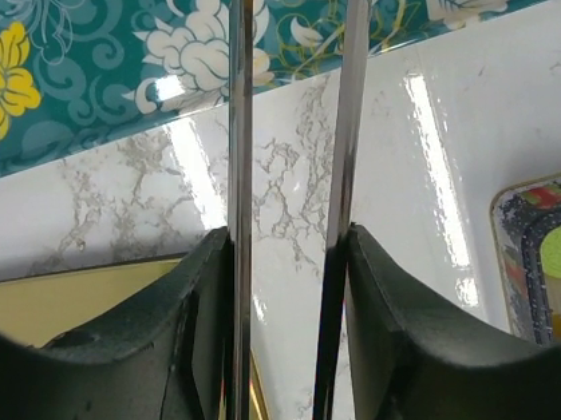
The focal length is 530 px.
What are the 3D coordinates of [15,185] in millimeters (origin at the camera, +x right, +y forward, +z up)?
(-141, 281, 13)

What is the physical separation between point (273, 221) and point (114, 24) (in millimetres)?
128

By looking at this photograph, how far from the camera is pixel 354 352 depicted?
127 millimetres

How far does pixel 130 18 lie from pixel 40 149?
82 millimetres

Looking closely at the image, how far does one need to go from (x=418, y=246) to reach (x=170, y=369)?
0.23 meters

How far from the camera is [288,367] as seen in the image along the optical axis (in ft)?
1.03

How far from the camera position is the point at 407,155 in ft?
0.89

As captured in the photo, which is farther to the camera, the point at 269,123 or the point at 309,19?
the point at 269,123

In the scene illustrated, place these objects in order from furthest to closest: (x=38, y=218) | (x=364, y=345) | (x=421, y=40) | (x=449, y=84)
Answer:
(x=38, y=218)
(x=449, y=84)
(x=421, y=40)
(x=364, y=345)

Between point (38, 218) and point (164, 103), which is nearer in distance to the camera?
point (164, 103)

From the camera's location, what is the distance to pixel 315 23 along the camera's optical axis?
24.8 cm

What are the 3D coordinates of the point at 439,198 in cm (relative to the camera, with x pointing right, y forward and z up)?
(8.5, 27.9, 0.6)

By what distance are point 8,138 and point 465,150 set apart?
0.24m

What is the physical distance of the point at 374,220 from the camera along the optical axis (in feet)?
0.93

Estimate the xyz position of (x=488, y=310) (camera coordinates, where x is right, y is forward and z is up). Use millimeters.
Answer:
(118, 300, -57)

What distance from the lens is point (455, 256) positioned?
0.950 ft

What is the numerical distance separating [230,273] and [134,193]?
0.536 feet

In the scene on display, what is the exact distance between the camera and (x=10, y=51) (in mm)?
255

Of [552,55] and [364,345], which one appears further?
[552,55]

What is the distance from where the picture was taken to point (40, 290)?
298 millimetres

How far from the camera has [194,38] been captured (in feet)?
0.82

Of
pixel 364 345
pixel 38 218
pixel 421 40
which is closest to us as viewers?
pixel 364 345

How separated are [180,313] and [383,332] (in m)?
0.03
